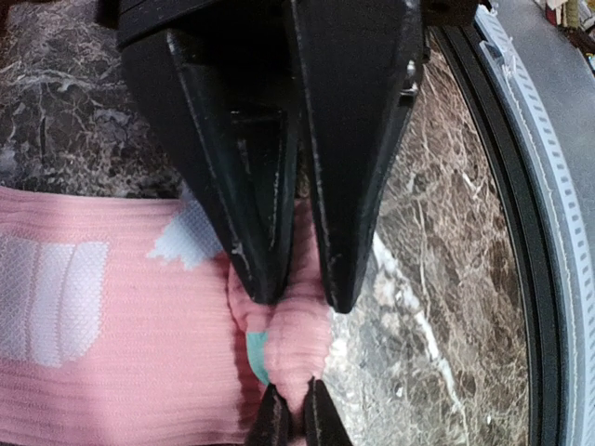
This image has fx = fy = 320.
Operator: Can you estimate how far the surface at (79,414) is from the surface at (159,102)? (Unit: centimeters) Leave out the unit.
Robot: 9.5
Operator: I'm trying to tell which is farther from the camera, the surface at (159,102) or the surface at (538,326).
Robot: surface at (538,326)
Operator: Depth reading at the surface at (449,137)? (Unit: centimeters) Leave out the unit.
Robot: 15.8
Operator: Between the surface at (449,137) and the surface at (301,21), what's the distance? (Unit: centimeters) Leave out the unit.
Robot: 14.2
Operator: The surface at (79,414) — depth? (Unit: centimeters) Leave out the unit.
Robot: 7.3
